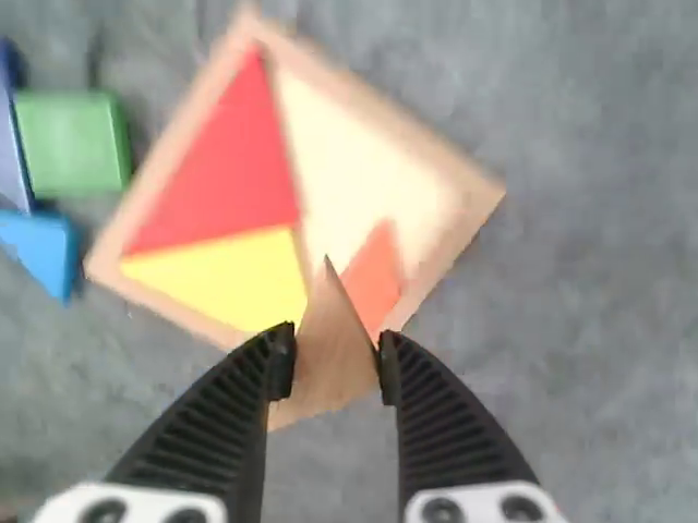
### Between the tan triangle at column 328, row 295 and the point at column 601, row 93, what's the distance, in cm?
15.0 centimeters

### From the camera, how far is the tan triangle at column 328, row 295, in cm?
12.1 centimeters

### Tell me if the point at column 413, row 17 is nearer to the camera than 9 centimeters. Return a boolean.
false

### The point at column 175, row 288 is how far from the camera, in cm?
19.6 centimeters

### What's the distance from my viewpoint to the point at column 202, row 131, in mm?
180 millimeters

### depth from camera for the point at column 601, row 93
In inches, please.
7.8 inches

